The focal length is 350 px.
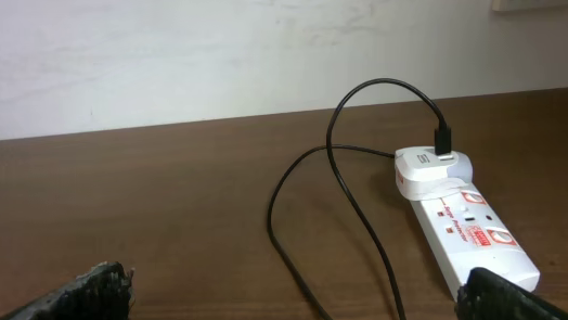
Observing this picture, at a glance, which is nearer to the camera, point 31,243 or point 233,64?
point 31,243

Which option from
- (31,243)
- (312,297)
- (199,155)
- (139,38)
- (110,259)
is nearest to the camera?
(312,297)

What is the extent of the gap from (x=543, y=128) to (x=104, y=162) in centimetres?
64.0

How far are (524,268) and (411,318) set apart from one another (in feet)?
0.309

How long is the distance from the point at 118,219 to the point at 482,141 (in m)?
0.474

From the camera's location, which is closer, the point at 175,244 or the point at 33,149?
the point at 175,244

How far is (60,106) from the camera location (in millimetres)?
618

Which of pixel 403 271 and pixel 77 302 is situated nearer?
pixel 77 302

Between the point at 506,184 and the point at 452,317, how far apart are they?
195 mm

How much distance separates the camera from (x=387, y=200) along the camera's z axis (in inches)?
15.19

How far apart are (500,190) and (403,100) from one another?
0.898ft

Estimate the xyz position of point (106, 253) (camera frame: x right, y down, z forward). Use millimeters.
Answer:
(-180, 95, 366)

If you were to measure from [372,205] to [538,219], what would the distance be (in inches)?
6.29

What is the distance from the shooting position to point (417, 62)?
1.877 feet

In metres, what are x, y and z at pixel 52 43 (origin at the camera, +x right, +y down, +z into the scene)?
(-0.366, -0.184, 0.565)

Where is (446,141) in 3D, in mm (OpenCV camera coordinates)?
(159, -18, 336)

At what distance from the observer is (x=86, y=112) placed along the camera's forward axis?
0.623m

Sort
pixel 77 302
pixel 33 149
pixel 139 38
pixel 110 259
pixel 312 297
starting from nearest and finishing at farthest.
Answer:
pixel 77 302 < pixel 312 297 < pixel 110 259 < pixel 139 38 < pixel 33 149

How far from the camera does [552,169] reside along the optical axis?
396 mm

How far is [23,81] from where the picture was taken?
59.6 cm

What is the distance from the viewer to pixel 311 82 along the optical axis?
59.4 centimetres

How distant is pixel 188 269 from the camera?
0.334 m

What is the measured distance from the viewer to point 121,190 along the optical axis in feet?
1.529
